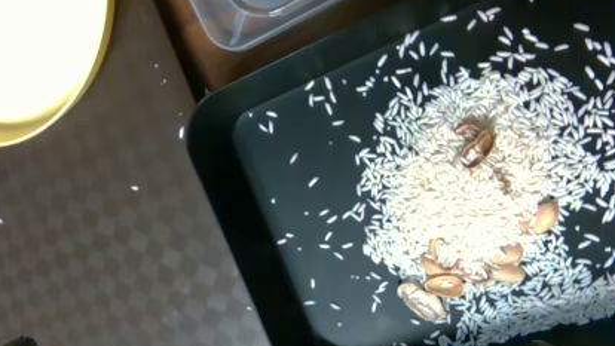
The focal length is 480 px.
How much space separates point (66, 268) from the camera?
31.2 centimetres

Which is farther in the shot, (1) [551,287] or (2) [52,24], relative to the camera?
(2) [52,24]

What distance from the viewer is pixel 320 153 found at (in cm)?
26.8

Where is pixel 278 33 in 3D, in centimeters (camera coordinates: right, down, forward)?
(-1.6, -7.5, 26.5)

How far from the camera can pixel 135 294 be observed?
303 millimetres

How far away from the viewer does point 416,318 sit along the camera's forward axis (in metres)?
0.267

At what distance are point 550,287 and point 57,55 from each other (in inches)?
12.30

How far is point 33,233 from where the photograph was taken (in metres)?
0.315

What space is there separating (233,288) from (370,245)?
0.087 m

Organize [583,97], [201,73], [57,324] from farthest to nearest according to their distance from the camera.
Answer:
1. [57,324]
2. [201,73]
3. [583,97]

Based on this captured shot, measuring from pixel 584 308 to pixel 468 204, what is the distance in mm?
77

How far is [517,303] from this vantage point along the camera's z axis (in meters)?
0.254

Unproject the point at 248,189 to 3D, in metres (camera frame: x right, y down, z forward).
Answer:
(-0.034, 0.010, 0.278)

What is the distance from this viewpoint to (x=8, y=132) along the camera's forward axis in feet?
0.988

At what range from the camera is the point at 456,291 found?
260 mm

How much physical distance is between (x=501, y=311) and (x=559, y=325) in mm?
29

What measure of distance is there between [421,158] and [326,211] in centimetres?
5.9

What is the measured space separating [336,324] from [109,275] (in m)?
0.152

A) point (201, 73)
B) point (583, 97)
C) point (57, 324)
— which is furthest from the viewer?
point (57, 324)

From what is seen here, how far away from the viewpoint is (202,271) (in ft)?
0.953

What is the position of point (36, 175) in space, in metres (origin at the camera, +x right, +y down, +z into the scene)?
(-0.181, 0.002, 0.309)

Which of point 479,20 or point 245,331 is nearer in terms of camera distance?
point 479,20

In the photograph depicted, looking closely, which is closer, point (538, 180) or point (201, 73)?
point (538, 180)
